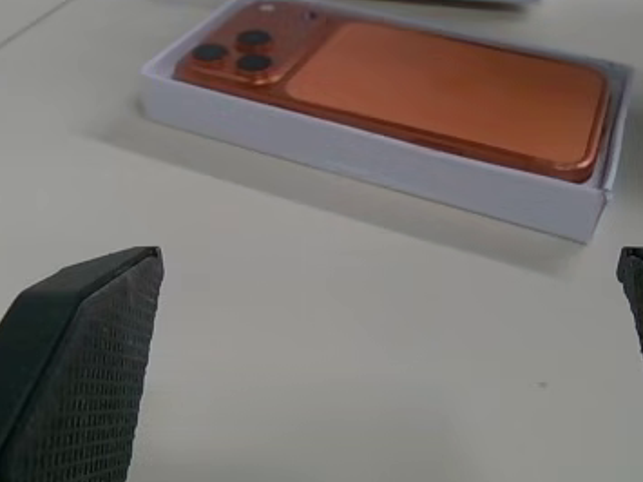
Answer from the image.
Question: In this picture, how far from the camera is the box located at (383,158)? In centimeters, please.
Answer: It's about 24 cm away.

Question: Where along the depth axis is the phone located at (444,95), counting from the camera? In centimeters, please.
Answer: The depth is 26 cm.

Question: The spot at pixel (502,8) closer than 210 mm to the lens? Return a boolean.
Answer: false

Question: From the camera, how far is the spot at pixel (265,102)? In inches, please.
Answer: It's roughly 10 in from the lens.

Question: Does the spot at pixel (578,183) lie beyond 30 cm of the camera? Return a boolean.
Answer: false

